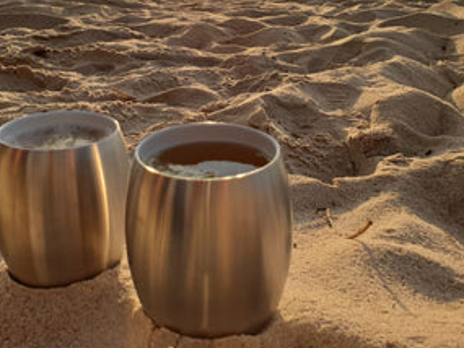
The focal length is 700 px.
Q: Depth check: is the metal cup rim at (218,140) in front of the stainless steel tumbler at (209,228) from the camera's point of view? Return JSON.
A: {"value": false}
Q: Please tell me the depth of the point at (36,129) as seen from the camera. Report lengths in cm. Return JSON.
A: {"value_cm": 45.6}
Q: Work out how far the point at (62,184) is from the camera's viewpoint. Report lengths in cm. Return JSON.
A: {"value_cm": 40.8}
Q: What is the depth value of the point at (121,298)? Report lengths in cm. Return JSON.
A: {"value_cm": 43.0}
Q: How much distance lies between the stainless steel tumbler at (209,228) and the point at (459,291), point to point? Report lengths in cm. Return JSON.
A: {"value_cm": 21.3}
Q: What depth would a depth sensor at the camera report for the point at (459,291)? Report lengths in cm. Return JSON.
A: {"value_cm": 46.3}
